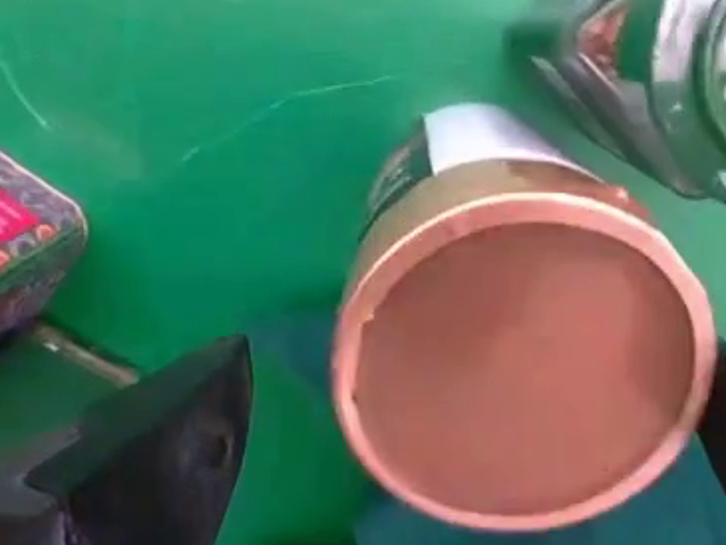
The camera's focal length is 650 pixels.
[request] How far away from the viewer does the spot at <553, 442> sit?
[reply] 10.5 cm.
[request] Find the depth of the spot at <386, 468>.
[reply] Roughly 10.5 cm.
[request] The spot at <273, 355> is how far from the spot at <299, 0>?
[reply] Best guess: 11.5 cm.
